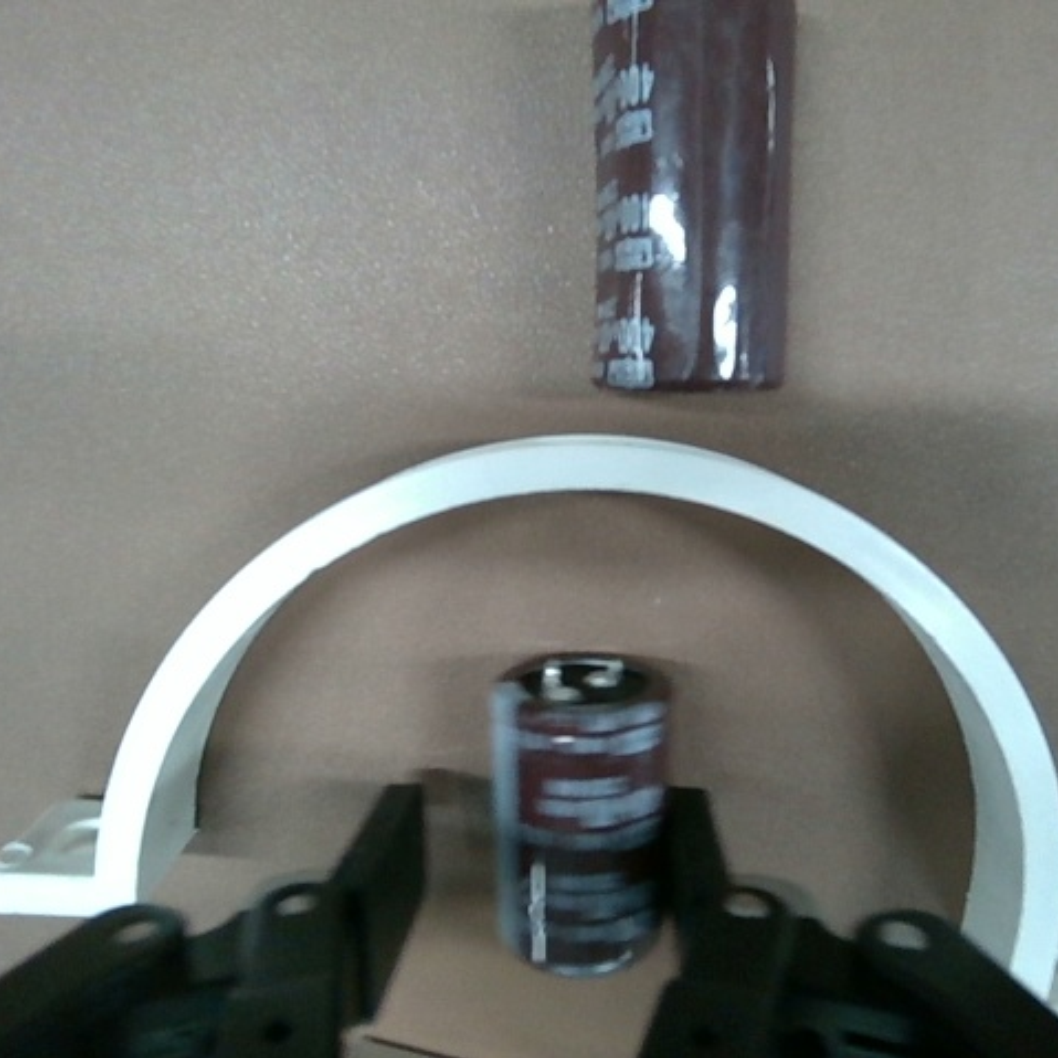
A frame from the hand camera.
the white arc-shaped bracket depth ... 12.6cm
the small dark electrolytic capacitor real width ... 2.8cm
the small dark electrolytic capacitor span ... 5.2cm
